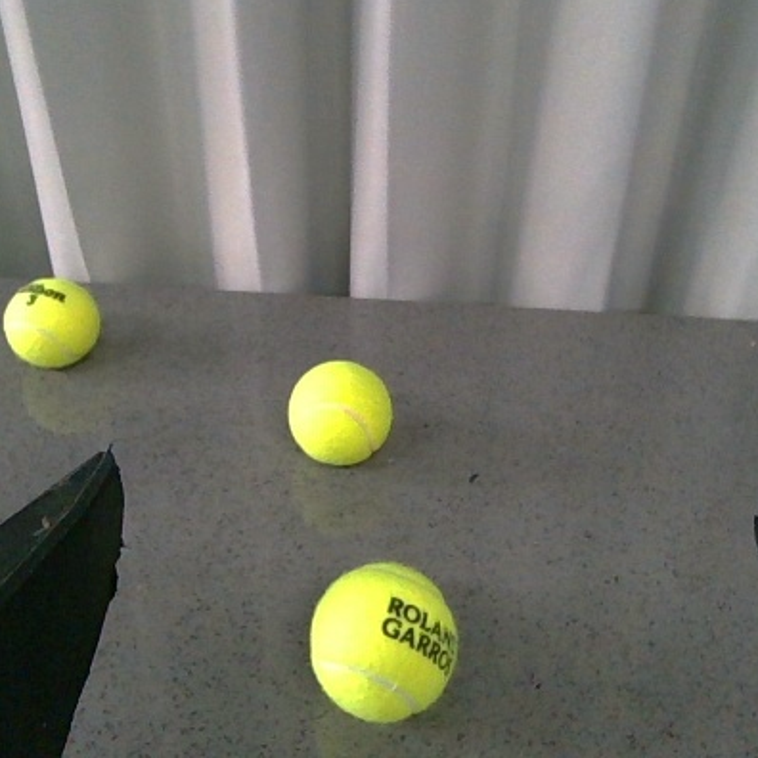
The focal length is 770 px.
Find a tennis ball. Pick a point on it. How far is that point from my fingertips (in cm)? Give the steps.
Where the fingertips would meet: at (426, 478), depth ≈ 10.0 cm
Tennis ball: at (385, 638), depth ≈ 32.3 cm
Forward = object depth − fingertip depth = 32.3 − 10.0 = 22.3 cm
Right of the fingertips ≈ 0.0 cm
Down from the fingertips ≈ 11.8 cm
Straight-line distance = √(forward² + right² + down²) = √(22.3² + 0.0² + 11.8²) = 25.2 cm
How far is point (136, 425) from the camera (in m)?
0.536
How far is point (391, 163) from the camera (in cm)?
62.3
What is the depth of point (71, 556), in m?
0.084
